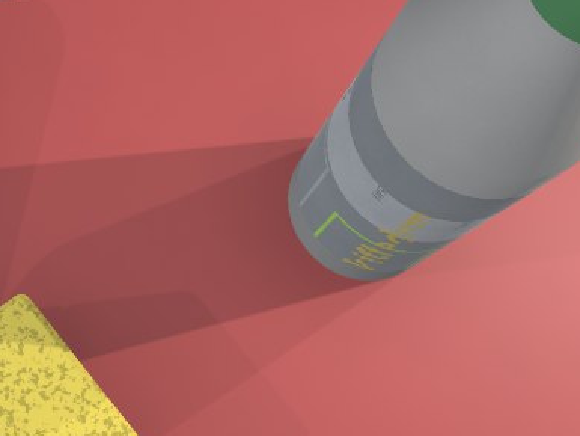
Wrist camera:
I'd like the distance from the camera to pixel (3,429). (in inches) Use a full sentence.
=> The z-distance from the camera to pixel (3,429) is 8.7 in.
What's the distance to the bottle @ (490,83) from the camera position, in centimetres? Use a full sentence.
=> From the viewpoint of this photo, the bottle @ (490,83) is 17.5 cm away.
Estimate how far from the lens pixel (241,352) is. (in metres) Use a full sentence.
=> From the lens, pixel (241,352) is about 0.273 m away.
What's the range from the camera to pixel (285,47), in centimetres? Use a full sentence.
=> The estimated depth of pixel (285,47) from the camera is 31.4 cm.
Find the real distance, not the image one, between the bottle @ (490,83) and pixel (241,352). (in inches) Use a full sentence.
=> Measured in 3D, the distance from the bottle @ (490,83) to pixel (241,352) is 5.5 in.
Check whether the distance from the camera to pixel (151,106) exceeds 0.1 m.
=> Yes
